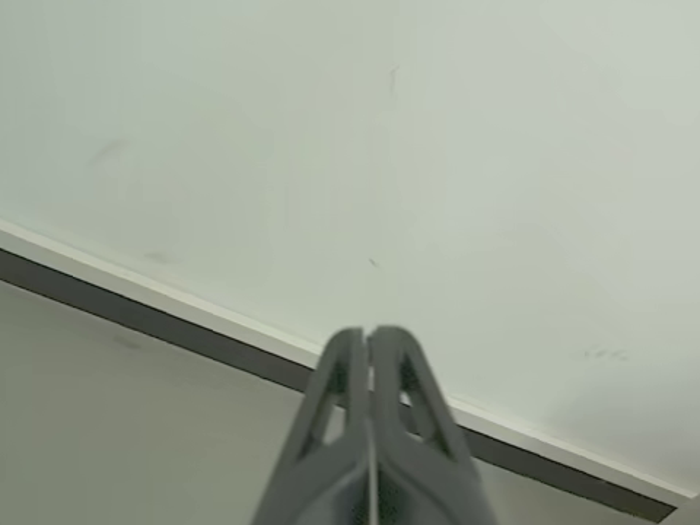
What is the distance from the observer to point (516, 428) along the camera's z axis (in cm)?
85.1

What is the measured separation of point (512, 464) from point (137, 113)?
1.976 feet

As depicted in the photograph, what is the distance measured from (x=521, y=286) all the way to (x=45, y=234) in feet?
1.597

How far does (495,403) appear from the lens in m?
0.837

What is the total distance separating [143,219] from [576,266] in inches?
17.27

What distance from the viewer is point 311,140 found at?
25.78 inches

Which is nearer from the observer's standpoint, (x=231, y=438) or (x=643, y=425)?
(x=231, y=438)

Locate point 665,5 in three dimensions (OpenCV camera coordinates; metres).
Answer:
(0.259, -0.211, 0.585)

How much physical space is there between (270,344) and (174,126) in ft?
0.855

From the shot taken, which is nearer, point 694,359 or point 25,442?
point 25,442

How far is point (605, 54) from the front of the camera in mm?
609

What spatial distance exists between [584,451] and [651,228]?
325mm

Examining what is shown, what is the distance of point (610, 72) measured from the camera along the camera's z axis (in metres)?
0.617

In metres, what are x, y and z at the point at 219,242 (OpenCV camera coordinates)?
(-0.130, -0.019, 0.717)

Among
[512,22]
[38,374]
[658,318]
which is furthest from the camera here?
[658,318]

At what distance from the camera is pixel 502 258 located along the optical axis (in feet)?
2.374

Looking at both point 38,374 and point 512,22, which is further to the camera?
point 38,374

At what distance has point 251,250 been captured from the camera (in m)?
0.720

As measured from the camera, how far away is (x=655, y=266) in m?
0.727

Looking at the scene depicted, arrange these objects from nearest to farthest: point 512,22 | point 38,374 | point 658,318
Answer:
point 512,22, point 38,374, point 658,318

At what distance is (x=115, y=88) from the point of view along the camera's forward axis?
0.628m

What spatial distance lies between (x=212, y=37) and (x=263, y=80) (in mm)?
55

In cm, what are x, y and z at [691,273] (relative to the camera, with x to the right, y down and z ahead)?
(35.4, 1.1, 73.1)
